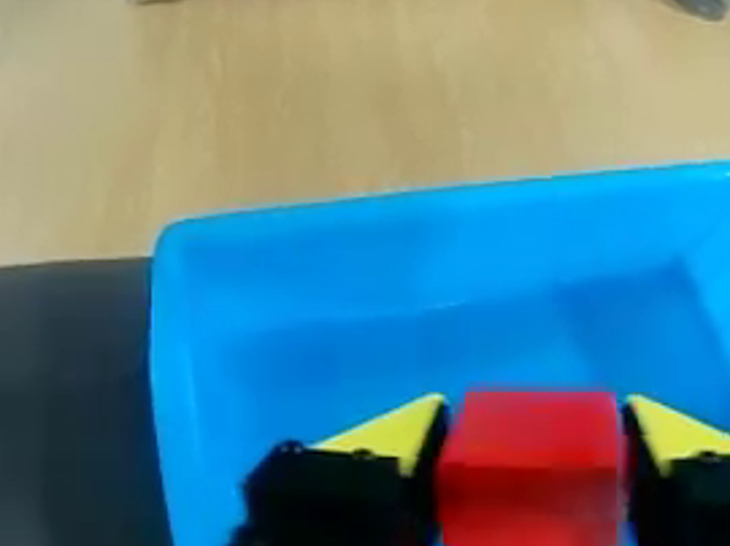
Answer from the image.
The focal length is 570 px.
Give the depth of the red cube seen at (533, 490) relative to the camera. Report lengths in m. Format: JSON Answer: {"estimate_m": 0.087}
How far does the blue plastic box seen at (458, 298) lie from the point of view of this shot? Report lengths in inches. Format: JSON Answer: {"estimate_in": 8.6}
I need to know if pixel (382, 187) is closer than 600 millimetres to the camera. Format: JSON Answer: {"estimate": false}
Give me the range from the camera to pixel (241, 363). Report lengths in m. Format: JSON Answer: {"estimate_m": 0.210}
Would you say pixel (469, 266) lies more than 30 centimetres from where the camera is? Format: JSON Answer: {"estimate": false}
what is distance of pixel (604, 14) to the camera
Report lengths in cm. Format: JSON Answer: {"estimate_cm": 144.8}
